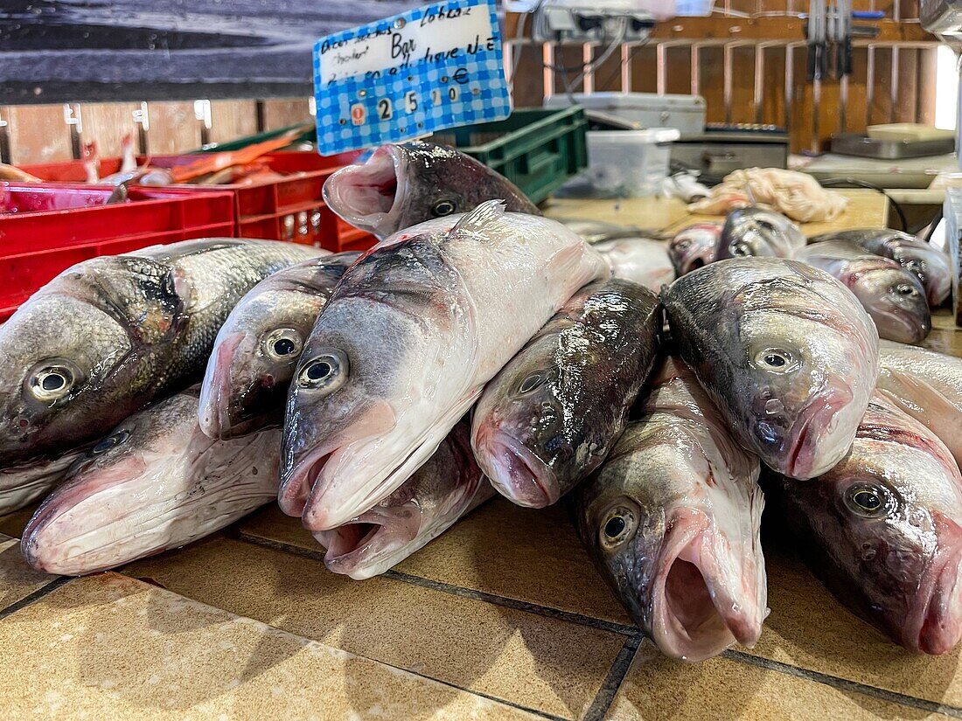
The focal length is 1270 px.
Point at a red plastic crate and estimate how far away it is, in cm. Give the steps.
Position in the image: (261, 200)
Endpoints: (24, 165), (376, 240)
Apparent span = sqrt((376 - 24)^2 + (240 - 165)^2) = 360 px
True span ≈ 44.9 cm
Distance = focal length * true span / apparent span = 1270 * 44.9 / 360 = 158.4 cm
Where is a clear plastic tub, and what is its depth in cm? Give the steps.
Position in the image: (624, 163)
Endpoints: (558, 193), (680, 136)
Apparent span = sqrt((680 - 558)^2 + (193 - 136)^2) = 135 px
True span ≈ 26.9 cm
Distance = focal length * true span / apparent span = 1270 * 26.9 / 135 = 253.1 cm
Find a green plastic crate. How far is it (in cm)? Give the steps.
Position in the image: (528, 146)
Endpoints: (428, 138), (586, 150)
Apparent span = sqrt((586 - 428)^2 + (150 - 138)^2) = 158 px
True span ≈ 26.1 cm
Distance = focal length * true span / apparent span = 1270 * 26.1 / 158 = 209.8 cm
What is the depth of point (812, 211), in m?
2.116
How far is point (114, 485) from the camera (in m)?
1.122
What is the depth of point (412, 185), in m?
1.297
